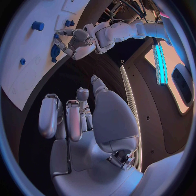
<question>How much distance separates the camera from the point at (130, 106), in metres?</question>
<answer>Looks like 1.541 metres.</answer>
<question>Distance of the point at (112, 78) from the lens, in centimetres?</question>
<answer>165.4 centimetres from the camera.</answer>
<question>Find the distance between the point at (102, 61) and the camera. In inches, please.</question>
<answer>Approximately 68.5 inches.</answer>
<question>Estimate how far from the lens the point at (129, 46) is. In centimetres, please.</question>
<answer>That's 206.7 centimetres.</answer>
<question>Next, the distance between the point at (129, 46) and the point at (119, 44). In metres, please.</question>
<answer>I get 0.545 metres.</answer>
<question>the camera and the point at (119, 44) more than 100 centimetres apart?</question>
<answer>Yep</answer>
